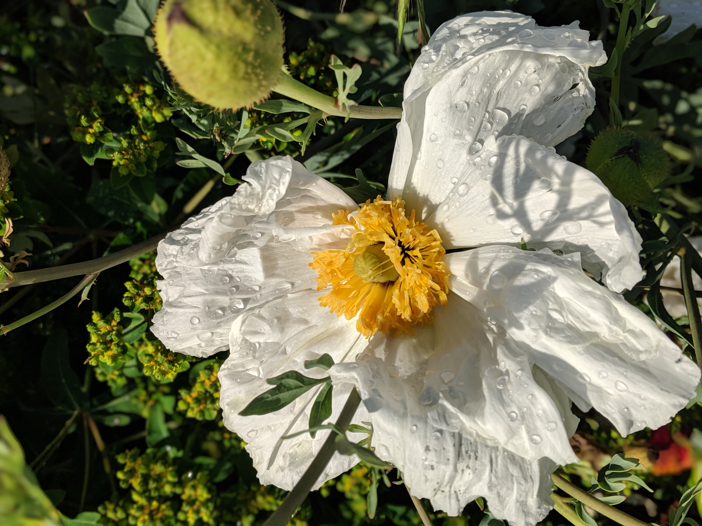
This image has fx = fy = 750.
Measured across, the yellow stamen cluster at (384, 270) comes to 1.4 inches.
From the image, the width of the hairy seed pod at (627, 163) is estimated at 0.8 inches.
